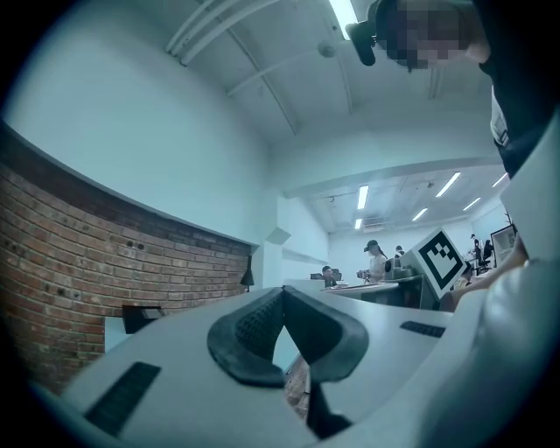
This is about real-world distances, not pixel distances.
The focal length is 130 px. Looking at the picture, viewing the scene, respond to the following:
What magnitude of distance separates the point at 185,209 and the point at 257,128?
1743 mm

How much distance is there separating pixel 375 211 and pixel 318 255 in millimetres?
3053

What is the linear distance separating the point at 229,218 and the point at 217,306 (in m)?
1.155

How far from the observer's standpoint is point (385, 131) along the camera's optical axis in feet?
4.196

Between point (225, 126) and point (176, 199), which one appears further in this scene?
point (225, 126)

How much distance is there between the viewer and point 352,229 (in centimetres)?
521.7

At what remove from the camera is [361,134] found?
1.429m

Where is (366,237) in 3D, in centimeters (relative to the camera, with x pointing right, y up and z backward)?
(350.7, -68.9, -493.1)

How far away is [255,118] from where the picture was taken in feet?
5.395

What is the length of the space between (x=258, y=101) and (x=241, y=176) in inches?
44.78

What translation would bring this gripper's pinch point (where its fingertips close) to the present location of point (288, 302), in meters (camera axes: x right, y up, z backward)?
(-0.003, -0.013, 0.013)

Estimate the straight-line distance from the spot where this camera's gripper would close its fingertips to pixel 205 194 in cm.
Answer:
105.7

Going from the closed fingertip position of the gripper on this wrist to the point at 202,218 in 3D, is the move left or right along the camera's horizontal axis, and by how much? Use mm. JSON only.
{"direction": "left", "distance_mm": 597}

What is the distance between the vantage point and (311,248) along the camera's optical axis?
320.6cm

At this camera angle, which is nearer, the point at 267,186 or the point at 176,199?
the point at 176,199

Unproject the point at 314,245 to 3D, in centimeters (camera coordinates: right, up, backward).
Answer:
(87.9, -65.9, -346.5)

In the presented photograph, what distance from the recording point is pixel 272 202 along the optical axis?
62.46 inches

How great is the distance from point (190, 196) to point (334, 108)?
89.62 inches

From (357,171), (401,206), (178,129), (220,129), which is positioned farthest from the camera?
(401,206)

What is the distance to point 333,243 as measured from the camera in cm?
535.1

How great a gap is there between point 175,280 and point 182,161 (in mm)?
846

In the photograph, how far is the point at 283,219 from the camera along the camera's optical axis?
1602 millimetres

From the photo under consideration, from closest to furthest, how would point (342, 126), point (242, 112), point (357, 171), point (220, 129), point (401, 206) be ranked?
point (220, 129) → point (357, 171) → point (242, 112) → point (342, 126) → point (401, 206)

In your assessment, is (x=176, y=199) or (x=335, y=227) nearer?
(x=176, y=199)

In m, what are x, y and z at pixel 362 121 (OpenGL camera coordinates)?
(1.174, 1.459, -1.466)

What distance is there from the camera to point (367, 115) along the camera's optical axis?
57.39 inches

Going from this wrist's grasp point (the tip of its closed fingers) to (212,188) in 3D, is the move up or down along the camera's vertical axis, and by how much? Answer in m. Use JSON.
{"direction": "up", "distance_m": 0.324}
